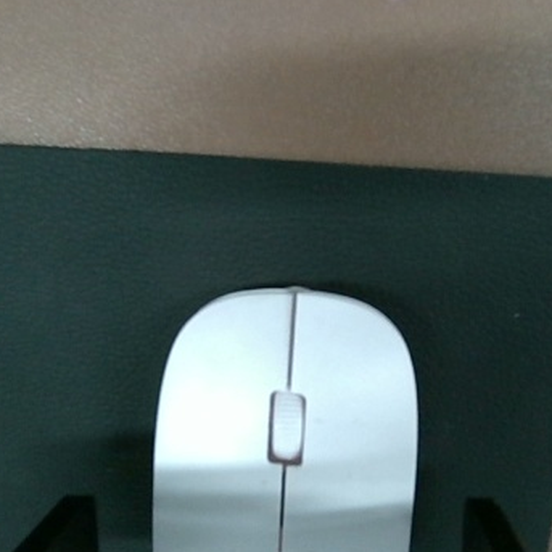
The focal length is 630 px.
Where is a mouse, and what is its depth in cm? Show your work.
Position in the image: (287, 438)
Edges: (153, 481), (414, 481)
Span in pixels = 414 - 153 = 261 px
Actual span ≈ 5.8 cm
Depth = focal length * actual span / span in pixels = 630 * 5.8 / 261 = 14.0 cm
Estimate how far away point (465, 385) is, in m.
0.15
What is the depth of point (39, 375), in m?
0.15
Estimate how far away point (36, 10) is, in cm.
13.2
